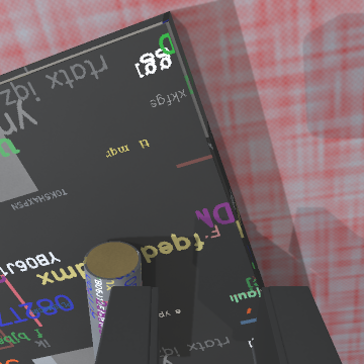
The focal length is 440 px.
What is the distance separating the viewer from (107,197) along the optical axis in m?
0.158

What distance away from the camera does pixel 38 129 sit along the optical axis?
0.144 meters

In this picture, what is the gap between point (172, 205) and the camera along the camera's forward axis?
0.160 metres

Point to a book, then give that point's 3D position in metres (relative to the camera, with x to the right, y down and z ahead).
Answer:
[61,193], at (-0.044, 0.004, 0.157)

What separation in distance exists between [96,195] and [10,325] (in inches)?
3.34

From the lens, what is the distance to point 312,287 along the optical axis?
204mm

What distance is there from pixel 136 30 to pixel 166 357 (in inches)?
5.79

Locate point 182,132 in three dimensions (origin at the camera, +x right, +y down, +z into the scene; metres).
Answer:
(0.000, -0.016, 0.144)

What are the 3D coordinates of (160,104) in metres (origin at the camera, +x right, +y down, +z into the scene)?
(-0.007, -0.024, 0.139)

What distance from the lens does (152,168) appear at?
15.2 cm

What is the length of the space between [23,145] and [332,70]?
0.348 ft

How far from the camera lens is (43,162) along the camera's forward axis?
0.150 m

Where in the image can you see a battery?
(105,274)

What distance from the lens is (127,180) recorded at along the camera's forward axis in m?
0.154

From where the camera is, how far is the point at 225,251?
0.172 metres
